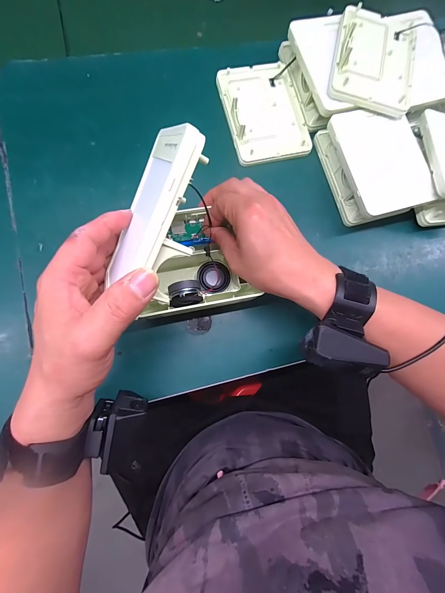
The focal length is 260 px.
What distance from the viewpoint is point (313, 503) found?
0.823ft

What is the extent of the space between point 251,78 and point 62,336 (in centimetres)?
38.9

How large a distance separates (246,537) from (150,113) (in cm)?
48.5

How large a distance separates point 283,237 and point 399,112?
254 millimetres

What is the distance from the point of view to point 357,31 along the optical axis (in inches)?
12.67

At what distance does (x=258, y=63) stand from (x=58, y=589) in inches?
23.82

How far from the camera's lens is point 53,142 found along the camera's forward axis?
1.070ft

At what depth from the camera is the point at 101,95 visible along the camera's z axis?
0.338 metres

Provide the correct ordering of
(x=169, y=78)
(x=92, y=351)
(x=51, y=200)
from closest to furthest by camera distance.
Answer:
(x=92, y=351) < (x=51, y=200) < (x=169, y=78)

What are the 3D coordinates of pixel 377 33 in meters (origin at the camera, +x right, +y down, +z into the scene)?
(0.190, -0.323, 0.325)

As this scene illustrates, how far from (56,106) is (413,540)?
0.576m

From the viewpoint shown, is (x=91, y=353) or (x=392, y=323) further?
(x=392, y=323)

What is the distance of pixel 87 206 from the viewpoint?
0.313 meters

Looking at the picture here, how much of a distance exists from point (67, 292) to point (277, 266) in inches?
6.34

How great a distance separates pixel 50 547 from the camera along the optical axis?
0.207 m

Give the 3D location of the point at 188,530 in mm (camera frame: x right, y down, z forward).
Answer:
(-33, 232, 262)

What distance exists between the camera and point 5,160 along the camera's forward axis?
0.314 metres

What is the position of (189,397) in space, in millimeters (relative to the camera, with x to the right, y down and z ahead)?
(-60, 184, 481)

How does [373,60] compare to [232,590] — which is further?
[373,60]

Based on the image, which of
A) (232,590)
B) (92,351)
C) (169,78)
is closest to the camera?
(92,351)

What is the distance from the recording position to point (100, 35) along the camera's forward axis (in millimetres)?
378

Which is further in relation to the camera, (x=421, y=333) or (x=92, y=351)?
(x=421, y=333)

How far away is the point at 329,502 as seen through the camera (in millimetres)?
252
